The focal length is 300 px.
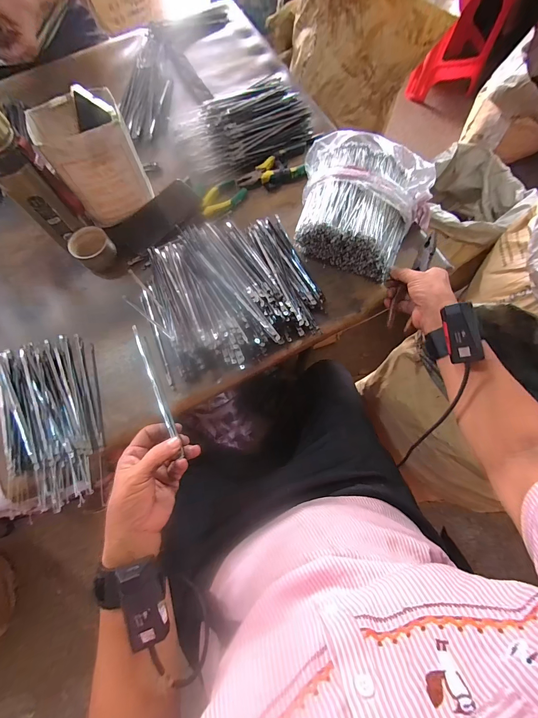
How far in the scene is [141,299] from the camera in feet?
1.683

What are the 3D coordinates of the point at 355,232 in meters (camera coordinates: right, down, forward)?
(0.128, -0.186, 0.447)

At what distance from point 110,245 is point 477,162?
104.5 centimetres

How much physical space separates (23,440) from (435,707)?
1.699ft

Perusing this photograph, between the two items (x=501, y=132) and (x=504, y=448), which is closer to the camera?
(x=504, y=448)

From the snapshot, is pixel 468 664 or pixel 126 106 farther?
pixel 126 106

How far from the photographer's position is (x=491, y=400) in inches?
13.93

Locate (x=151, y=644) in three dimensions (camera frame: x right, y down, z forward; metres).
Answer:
(-0.104, 0.253, 0.269)

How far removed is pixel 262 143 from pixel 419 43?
1.875 ft

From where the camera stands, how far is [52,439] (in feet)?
1.395

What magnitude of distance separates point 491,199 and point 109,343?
1141 millimetres

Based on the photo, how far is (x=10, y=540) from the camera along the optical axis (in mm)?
929

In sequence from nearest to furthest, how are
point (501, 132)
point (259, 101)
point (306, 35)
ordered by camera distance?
1. point (259, 101)
2. point (306, 35)
3. point (501, 132)

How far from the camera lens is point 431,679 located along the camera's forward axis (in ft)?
0.578

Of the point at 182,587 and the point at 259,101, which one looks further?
the point at 259,101

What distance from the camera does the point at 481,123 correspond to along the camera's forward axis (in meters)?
1.372

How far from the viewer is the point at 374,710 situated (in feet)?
0.577

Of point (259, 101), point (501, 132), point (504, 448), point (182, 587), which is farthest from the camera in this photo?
point (501, 132)

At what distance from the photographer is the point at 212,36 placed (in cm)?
72.0

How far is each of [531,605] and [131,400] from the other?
0.481 meters

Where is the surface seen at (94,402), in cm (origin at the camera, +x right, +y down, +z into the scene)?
(-26.8, 6.6, 46.4)

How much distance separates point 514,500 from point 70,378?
1.947 ft

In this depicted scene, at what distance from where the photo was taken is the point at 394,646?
203 mm
